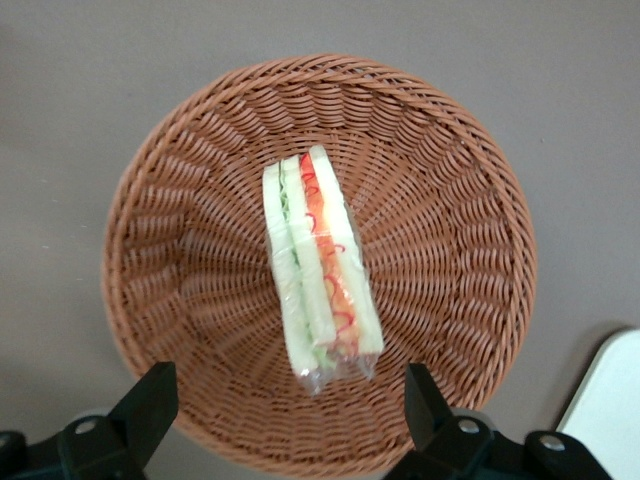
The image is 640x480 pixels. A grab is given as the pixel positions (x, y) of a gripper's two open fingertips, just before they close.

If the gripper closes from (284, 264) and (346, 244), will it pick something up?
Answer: No

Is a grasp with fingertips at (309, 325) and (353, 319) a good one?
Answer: No

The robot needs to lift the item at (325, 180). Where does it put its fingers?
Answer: [[254, 273], [377, 235]]

